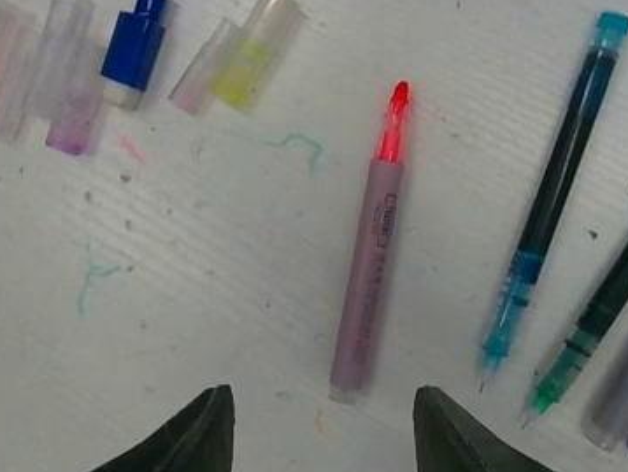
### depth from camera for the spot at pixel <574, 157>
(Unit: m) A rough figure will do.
~0.21 m

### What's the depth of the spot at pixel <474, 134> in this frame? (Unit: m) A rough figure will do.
~0.22 m

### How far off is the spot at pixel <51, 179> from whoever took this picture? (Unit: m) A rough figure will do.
~0.25 m

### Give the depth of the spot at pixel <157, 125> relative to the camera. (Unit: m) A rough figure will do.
~0.24 m

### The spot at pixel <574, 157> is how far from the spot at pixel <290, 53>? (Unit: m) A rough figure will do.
~0.10 m

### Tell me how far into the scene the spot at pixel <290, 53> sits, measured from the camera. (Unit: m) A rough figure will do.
~0.23 m

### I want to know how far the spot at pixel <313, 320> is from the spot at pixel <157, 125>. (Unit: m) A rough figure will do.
~0.09 m

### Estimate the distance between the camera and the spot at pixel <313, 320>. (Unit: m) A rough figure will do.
~0.24 m

